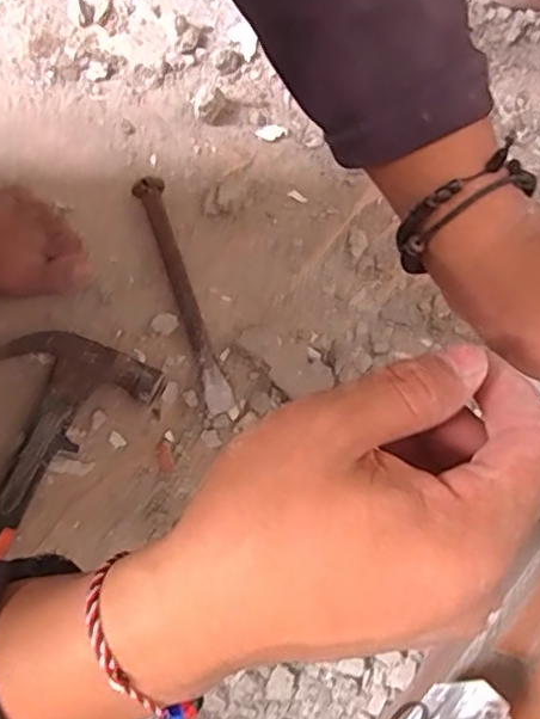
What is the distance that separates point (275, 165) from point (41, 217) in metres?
0.208

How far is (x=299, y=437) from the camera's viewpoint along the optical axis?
0.188m

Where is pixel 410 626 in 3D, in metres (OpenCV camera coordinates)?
(0.037, 0.071, 0.181)

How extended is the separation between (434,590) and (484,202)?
141 mm

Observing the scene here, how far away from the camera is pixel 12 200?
1.787 ft

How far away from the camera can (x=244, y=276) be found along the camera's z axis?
567 millimetres

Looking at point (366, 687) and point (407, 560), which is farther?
point (366, 687)

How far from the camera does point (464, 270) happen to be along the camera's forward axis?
0.250m

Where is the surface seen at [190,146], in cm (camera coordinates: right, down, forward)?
(-7.1, -19.0, 59.5)

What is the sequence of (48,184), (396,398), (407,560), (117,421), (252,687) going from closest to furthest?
(407,560) < (396,398) < (252,687) < (117,421) < (48,184)

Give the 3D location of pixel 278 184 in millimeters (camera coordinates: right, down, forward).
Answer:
(7, -153, 590)

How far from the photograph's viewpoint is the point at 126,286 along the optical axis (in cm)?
55.1

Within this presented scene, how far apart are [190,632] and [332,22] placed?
8.44 inches

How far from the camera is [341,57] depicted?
254 millimetres

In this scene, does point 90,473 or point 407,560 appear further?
point 90,473

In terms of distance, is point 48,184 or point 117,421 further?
point 48,184

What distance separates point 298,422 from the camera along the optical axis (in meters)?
0.191

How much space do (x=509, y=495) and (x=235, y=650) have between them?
85 millimetres

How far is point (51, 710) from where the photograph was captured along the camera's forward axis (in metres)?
0.187

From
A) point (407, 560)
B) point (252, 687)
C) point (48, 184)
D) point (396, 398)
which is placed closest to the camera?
point (407, 560)

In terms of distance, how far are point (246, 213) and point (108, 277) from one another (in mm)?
130

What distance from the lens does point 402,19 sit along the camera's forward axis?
0.237 metres

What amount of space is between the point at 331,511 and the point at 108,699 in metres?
0.086
